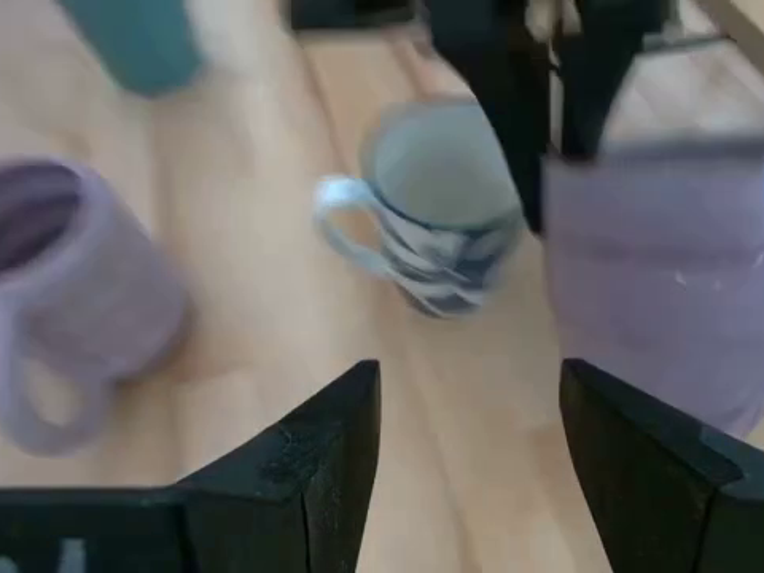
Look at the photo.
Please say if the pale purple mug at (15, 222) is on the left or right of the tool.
left
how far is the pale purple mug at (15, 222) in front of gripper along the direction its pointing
around 16.2 cm
